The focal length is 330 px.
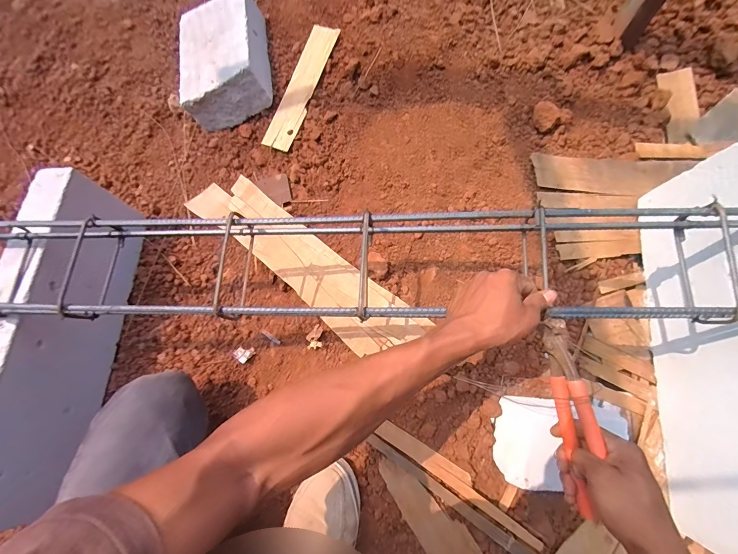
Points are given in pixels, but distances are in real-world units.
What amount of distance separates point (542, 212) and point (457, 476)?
421mm

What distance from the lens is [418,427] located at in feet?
1.748

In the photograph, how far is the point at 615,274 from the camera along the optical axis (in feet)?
2.099

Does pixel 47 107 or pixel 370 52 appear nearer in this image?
pixel 370 52

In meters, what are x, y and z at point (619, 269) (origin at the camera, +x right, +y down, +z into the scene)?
(0.489, -0.014, 0.645)

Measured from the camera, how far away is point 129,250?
0.726 m

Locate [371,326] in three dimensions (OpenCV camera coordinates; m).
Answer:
(0.005, 0.082, 0.548)

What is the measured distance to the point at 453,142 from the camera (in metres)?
0.669

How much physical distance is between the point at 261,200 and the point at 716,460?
920 mm

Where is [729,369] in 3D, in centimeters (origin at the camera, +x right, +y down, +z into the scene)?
(52.4, 13.4, 48.1)

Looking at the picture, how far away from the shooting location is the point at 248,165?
81.2 cm

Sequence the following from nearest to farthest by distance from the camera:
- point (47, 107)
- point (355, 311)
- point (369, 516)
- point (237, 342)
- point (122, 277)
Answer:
point (355, 311) < point (369, 516) < point (237, 342) < point (122, 277) < point (47, 107)

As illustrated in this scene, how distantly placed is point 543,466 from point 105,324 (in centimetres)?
80.1

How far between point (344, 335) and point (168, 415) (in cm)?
28.3

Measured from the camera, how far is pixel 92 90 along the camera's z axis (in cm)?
89.4

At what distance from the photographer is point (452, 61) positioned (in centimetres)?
72.7

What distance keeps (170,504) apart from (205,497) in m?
0.021

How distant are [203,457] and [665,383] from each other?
2.388 ft

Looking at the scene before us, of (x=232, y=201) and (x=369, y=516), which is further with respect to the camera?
(x=232, y=201)

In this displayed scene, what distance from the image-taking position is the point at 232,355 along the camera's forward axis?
0.662 metres

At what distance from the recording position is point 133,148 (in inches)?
33.84

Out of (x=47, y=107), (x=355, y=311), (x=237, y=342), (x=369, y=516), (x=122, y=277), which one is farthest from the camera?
(x=47, y=107)

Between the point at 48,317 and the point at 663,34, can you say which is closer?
the point at 48,317
